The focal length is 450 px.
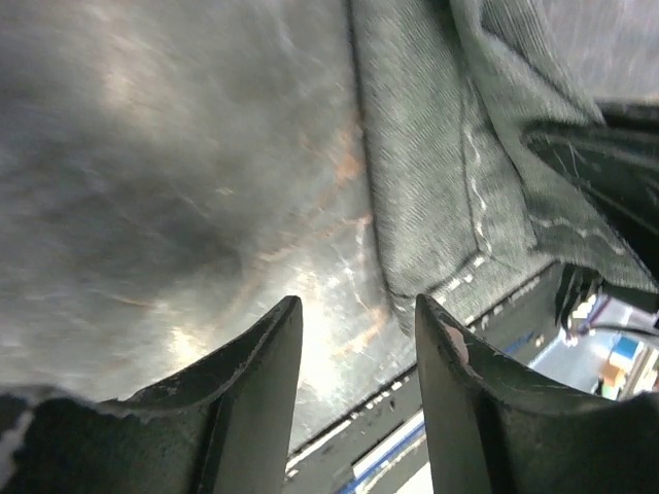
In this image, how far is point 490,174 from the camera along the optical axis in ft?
0.637

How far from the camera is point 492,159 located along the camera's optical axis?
190 mm

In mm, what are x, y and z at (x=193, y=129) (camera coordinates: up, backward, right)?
(31, -121, -36)

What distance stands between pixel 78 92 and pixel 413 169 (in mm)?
111

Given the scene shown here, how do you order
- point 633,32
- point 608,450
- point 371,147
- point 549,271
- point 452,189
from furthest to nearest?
1. point 549,271
2. point 633,32
3. point 452,189
4. point 371,147
5. point 608,450

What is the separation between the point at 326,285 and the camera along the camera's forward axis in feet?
0.596

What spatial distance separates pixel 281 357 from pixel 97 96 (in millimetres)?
73

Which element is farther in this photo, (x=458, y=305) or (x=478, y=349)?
(x=458, y=305)

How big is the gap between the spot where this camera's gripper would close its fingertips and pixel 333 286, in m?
0.036

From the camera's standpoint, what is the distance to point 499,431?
2.18 inches

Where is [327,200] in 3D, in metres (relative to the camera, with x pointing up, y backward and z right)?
(0.017, -0.163, 0.000)

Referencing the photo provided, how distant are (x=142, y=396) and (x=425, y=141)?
13.3 cm

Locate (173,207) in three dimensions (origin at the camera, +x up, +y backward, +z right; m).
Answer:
(0.011, -0.126, -0.043)

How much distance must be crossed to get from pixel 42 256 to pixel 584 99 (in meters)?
0.157

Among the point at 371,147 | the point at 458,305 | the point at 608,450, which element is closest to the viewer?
the point at 608,450

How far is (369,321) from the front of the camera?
21.2 centimetres

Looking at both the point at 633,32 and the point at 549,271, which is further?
the point at 549,271

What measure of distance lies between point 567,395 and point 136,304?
0.370 ft

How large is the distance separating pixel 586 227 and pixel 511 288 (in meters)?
0.143

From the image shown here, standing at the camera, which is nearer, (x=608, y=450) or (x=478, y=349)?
(x=608, y=450)

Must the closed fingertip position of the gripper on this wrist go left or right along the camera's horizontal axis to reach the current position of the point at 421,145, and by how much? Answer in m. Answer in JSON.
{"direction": "right", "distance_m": 0.026}

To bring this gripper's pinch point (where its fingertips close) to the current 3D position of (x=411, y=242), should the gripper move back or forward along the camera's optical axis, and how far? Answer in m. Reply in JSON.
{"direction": "forward", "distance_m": 0.041}

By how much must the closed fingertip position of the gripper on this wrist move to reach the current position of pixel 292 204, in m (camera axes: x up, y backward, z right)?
(0.034, -0.004, -0.021)

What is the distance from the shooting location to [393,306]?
22.1cm

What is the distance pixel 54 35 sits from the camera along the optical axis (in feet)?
0.311

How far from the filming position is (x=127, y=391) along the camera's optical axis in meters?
0.141

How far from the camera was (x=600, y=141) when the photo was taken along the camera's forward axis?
12.9cm
